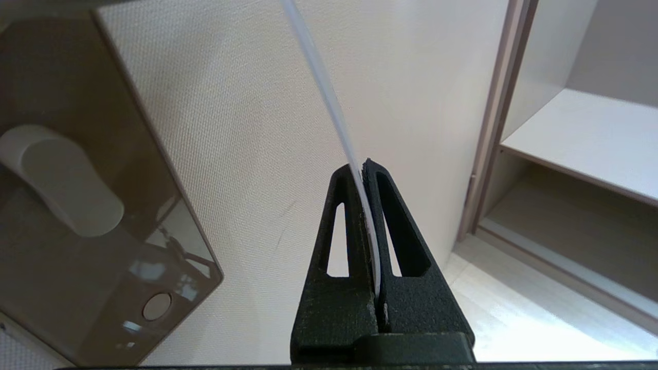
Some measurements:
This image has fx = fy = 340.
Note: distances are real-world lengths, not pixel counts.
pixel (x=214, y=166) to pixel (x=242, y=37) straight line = 7 centimetres
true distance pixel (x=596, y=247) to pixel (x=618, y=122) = 40 centimetres
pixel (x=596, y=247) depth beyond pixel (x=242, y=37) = 90 centimetres
